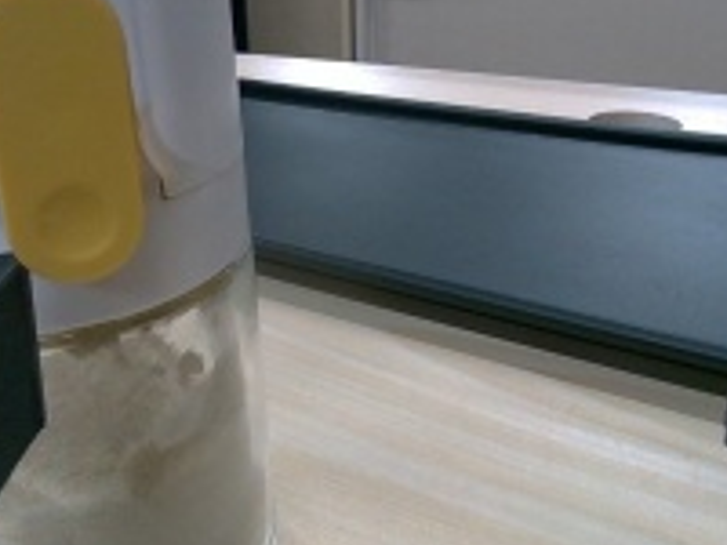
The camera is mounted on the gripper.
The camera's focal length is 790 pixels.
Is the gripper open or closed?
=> The gripper looks open, with its dark fingers apart at the left and right edges of the view.
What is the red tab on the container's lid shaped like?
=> The tab on the lid is yellow, not red, and it is a long strip with a rounded end.
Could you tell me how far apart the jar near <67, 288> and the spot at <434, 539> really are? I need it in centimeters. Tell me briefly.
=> Just about 11.2 cm.
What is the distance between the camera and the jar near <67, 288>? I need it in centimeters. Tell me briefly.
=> About 11.5 cm.
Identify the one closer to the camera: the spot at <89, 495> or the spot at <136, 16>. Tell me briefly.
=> Pretty sure it's the spot at <136, 16>.
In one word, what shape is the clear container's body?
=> Cylindrical
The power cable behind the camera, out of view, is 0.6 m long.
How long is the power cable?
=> 0.6 m
